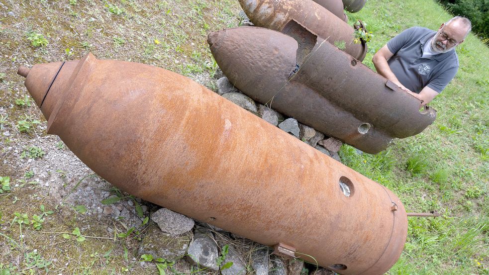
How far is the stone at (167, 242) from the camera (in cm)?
221.9
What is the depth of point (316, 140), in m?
3.695
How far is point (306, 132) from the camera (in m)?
3.539
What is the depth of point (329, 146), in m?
3.797
